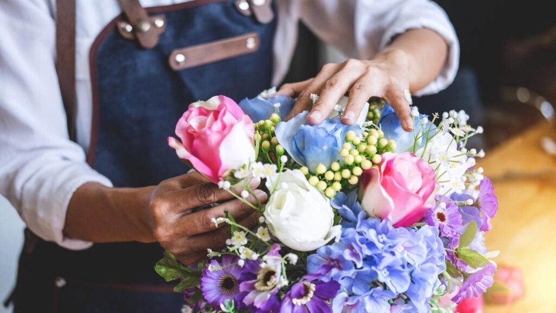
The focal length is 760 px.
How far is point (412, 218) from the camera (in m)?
0.739
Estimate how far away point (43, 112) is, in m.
1.018
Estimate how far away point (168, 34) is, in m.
1.097
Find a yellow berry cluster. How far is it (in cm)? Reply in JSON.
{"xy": [350, 162], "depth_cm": 73.5}
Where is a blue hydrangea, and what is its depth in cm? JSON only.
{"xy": [379, 263], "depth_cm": 70.9}
